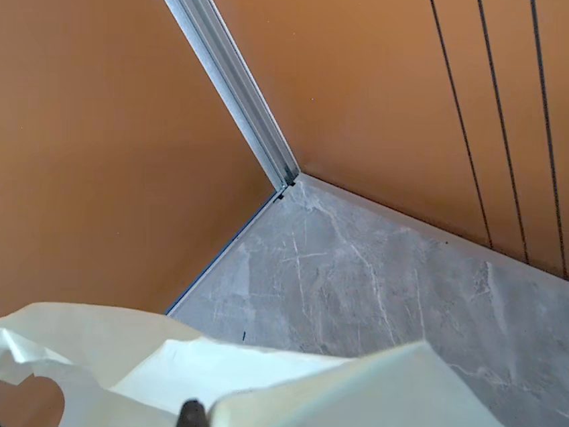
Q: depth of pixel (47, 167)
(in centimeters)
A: I'd say 54 cm.
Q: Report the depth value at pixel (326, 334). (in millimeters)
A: I'd say 551 mm.
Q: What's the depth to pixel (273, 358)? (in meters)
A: Estimated at 0.12 m.
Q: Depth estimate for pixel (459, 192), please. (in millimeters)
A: Maybe 533 mm.
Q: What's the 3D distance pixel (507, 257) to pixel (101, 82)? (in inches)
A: That's roughly 20 in.
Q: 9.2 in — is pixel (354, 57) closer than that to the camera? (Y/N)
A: N
